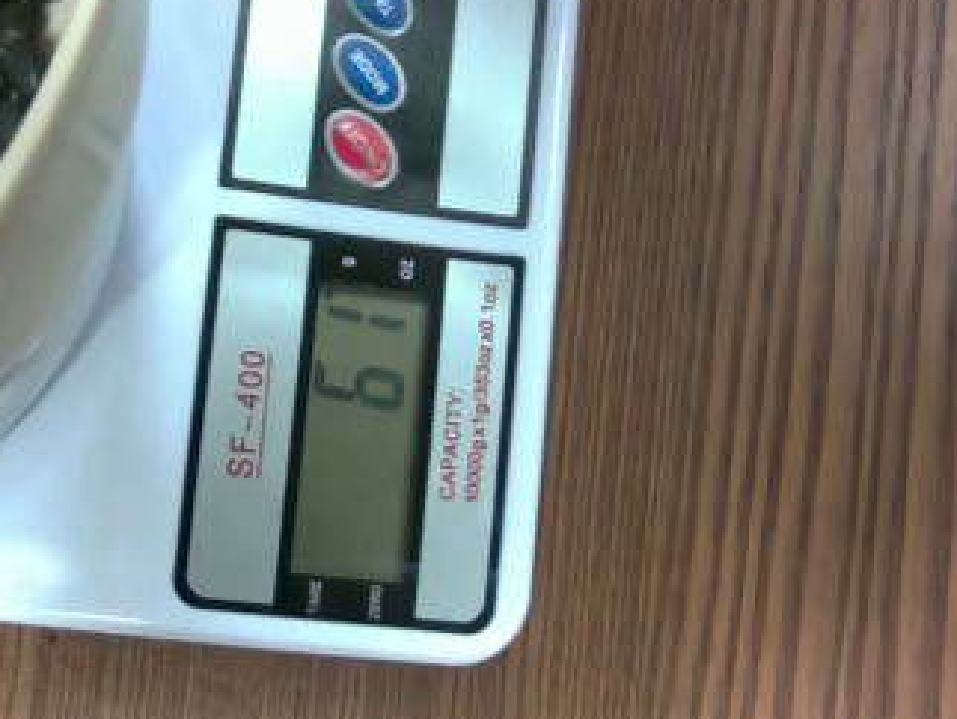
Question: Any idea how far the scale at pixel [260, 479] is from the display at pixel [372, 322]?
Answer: 0.034 meters

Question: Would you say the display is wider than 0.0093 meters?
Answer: yes

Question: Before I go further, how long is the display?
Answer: 0.050 meters

